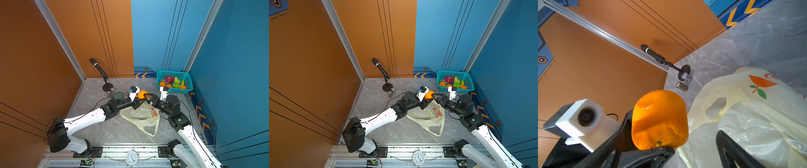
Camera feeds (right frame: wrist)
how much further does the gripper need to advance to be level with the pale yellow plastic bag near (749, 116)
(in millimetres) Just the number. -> 148
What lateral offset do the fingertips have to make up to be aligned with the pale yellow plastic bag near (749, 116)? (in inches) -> right: 9.7
